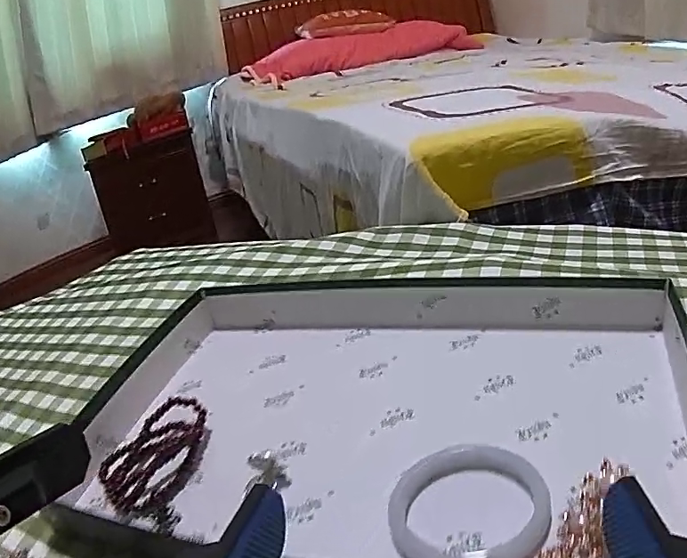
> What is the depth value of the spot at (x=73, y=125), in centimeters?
~214.6 centimeters
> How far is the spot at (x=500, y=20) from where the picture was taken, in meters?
~2.602 meters
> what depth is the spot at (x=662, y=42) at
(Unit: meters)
~1.563 meters
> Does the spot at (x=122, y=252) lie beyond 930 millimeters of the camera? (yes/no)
yes
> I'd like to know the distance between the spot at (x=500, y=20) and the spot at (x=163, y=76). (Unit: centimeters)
~171.5 centimeters
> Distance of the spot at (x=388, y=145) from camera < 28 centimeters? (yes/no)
no
